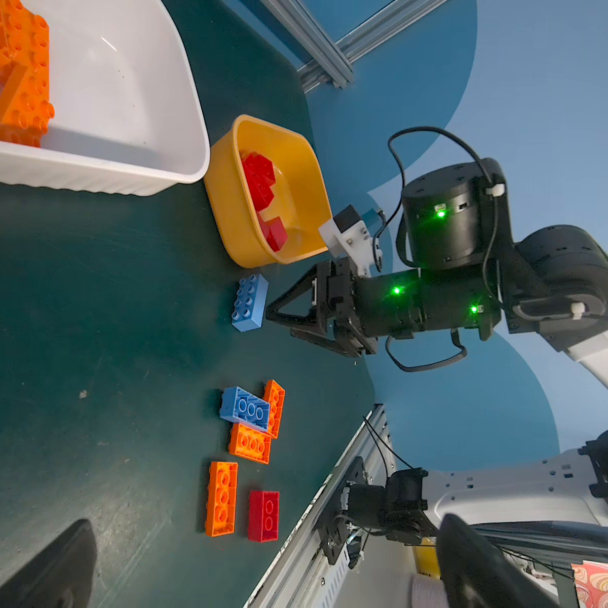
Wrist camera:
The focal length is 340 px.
Q1. What forward advance puts the fingertips level with the blue brick near (254, 286)? (Unit: inches) Return JSON.
A1. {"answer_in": 12.8}

Q2. Are you pointing at the blue brick near (254, 286) closely enough that the miss is under 1.3 inches? Return JSON.
A2. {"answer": false}

Q3. how much distance between gripper fingers and the small orange lego near (223, 471)
(Unit: inches) Return JSON.
A3. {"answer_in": 10.7}

